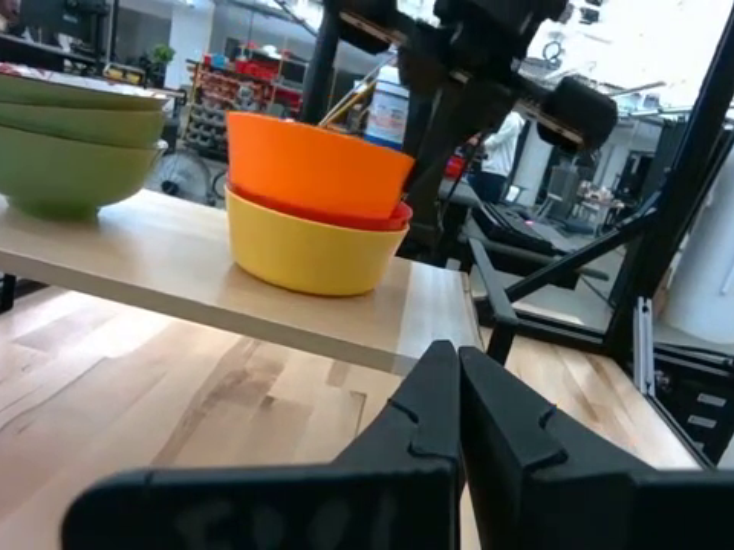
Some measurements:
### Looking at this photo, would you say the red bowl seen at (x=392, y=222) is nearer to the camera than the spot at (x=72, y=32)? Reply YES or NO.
YES

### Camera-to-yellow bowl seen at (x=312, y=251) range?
The estimated depth of the yellow bowl seen at (x=312, y=251) from the camera is 27.9 cm.

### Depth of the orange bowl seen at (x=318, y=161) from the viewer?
From where the picture was taken, the orange bowl seen at (x=318, y=161) is about 26.4 cm away.

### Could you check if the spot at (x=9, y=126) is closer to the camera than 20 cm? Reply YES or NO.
NO

